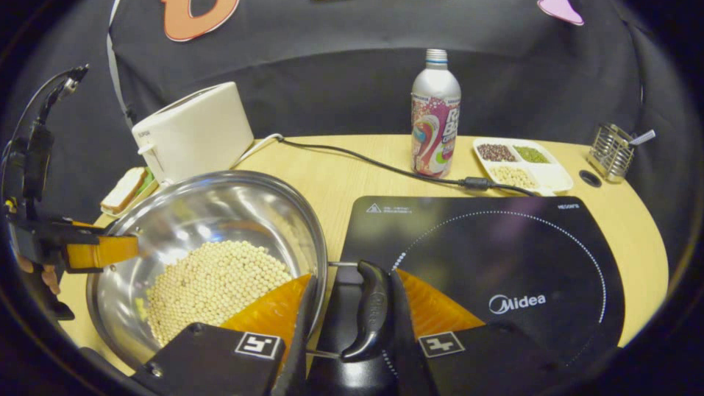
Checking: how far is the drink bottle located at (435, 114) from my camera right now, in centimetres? Approx. 26.3 centimetres.
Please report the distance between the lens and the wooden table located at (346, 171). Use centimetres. Approx. 37.0 centimetres.
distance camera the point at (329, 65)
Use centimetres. Approx. 46.0 centimetres.
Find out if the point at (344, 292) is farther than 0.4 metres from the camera No.
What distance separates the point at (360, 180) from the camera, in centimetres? Approx. 34.6 centimetres.
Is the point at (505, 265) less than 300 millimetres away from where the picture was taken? Yes.
